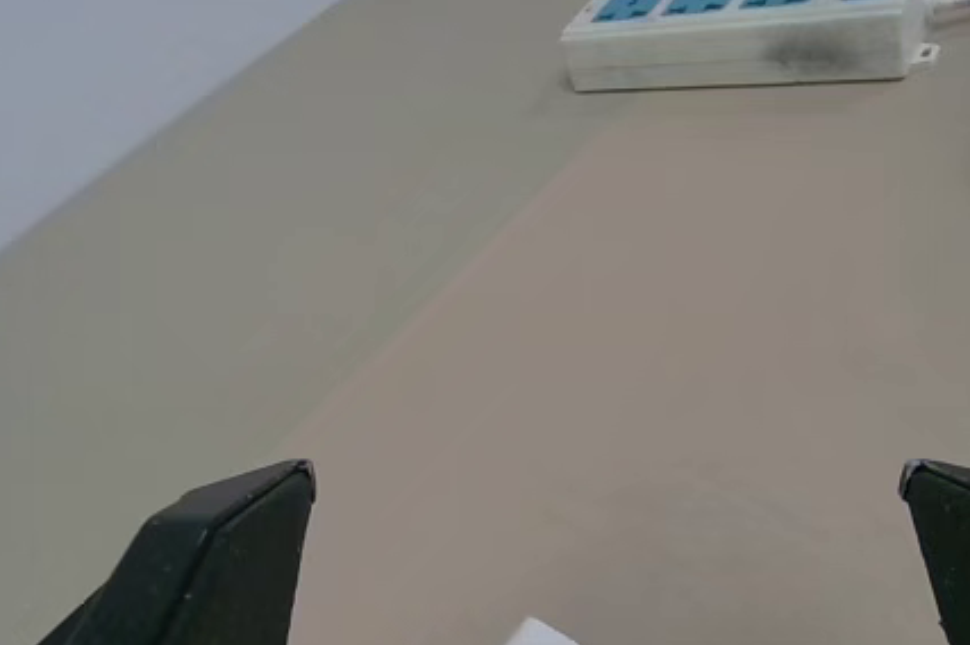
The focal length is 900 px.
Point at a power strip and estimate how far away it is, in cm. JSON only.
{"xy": [846, 19], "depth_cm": 37.3}
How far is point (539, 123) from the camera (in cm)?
45.4
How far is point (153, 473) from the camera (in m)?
0.36
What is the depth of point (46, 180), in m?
0.57
